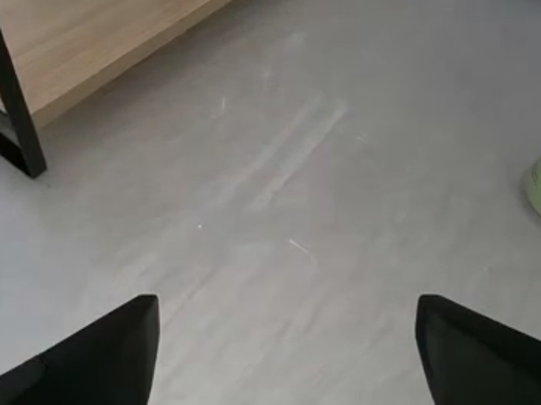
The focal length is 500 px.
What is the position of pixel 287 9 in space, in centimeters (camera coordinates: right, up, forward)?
(1.3, 16.0, 42.1)

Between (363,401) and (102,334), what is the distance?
0.190 metres

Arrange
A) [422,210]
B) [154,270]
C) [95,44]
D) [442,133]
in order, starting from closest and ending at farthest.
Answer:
1. [154,270]
2. [95,44]
3. [422,210]
4. [442,133]

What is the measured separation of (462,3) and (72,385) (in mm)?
505

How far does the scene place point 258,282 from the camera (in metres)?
0.267

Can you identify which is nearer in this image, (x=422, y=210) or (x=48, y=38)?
(x=48, y=38)

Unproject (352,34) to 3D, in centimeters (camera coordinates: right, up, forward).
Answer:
(6.7, 13.8, 41.7)

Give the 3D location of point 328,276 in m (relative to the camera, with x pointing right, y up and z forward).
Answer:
(0.032, -0.042, 0.277)

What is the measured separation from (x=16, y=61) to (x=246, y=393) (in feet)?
0.697

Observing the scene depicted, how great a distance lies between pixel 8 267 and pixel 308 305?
0.520 ft

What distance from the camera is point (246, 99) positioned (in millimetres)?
349

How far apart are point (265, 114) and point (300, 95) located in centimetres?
3.5

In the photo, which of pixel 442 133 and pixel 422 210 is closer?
pixel 422 210

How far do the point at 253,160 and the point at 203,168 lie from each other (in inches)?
1.31

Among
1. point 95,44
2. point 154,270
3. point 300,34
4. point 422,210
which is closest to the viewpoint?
point 154,270

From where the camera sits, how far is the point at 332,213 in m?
0.304

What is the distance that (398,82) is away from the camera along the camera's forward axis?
390mm

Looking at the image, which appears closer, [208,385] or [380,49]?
[208,385]

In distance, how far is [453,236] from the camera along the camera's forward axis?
311mm

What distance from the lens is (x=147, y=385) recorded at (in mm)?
92

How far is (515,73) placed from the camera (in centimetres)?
42.5

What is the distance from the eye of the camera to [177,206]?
286 millimetres

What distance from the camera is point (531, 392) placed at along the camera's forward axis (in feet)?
0.230
